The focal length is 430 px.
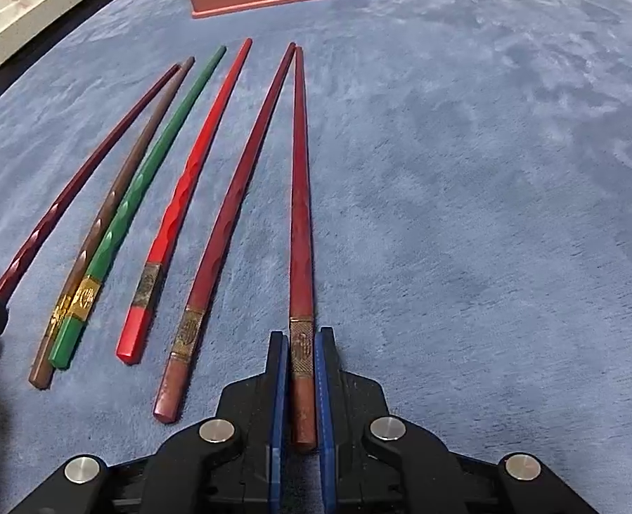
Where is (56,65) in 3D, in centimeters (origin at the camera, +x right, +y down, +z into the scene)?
(-27.8, -20.3, 37.4)

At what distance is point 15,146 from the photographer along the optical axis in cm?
27.0

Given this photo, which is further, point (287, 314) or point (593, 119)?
point (593, 119)

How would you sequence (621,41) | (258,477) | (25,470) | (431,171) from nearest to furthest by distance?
(258,477) → (25,470) → (431,171) → (621,41)

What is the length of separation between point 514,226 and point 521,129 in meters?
0.060

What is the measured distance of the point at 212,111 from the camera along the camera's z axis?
0.732 ft

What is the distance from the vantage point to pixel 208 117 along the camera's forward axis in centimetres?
22.1

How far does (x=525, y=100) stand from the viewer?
0.627 ft

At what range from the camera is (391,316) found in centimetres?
13.6

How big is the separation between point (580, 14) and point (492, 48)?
114 mm

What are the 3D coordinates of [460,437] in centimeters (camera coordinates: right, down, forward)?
(4.0, 5.0, 10.8)

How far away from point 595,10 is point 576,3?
1.8 cm

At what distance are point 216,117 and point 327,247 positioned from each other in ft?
0.365

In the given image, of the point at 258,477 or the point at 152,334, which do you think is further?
the point at 152,334

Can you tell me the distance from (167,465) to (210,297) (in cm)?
8.9

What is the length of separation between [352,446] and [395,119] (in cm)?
16.0

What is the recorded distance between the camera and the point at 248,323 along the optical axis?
0.143 m

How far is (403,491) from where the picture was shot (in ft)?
0.204

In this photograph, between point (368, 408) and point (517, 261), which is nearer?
point (368, 408)

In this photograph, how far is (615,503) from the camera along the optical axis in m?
0.083

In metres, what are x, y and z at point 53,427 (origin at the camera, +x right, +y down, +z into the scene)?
(-0.093, 0.062, 0.127)

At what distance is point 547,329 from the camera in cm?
12.1

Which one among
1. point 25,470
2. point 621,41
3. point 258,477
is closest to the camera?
point 258,477
